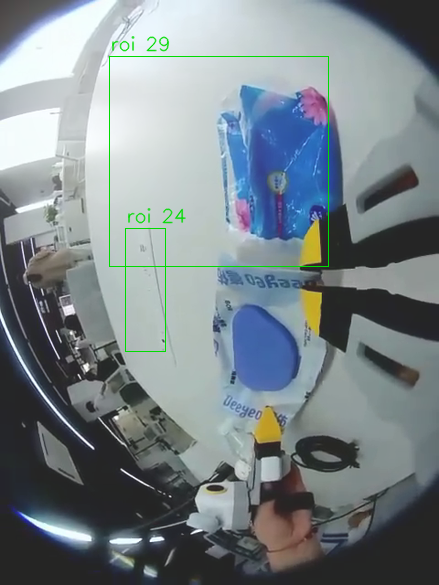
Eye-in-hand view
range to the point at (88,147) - 21 inches.
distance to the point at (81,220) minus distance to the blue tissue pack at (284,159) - 84 inches.
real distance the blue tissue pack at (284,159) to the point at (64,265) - 100 inches.
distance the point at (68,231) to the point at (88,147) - 88 inches.
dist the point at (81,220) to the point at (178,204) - 113 inches.
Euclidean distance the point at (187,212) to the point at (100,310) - 36 inches.
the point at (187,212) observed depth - 9 inches.
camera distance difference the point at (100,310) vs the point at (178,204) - 27 inches.
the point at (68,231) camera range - 84 inches.
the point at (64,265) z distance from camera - 72 inches.
